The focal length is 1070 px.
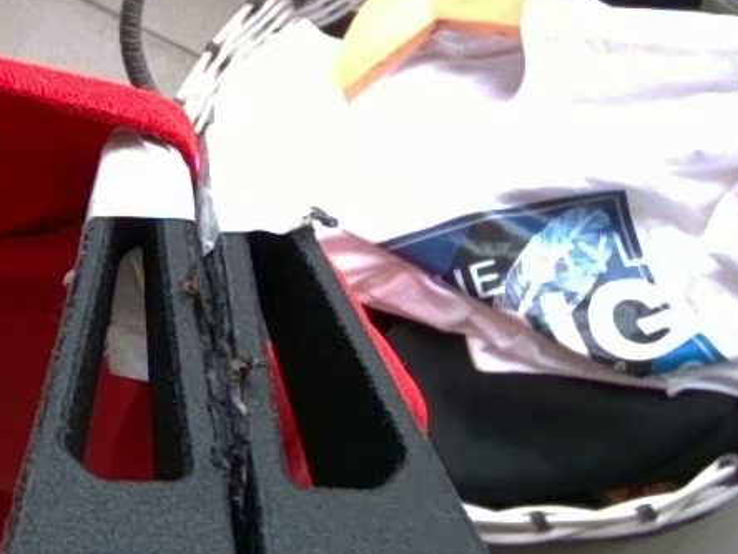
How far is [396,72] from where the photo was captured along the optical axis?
62.3 cm

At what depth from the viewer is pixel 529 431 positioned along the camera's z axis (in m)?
0.551

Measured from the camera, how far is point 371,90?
0.618 meters

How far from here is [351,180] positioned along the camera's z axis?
590mm

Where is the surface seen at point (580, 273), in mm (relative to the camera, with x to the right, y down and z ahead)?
(96, -3, 553)

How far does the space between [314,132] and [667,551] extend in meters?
0.418

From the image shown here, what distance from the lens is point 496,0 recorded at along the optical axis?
1.981ft

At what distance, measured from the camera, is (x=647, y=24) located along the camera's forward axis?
1.884 feet

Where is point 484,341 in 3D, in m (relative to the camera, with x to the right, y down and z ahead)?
(0.053, 0.031, 0.563)

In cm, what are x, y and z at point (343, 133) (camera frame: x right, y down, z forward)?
(-1.6, -8.0, 60.7)

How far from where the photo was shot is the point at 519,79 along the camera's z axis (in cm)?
61.7

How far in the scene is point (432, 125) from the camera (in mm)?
610

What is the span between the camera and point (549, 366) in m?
0.551
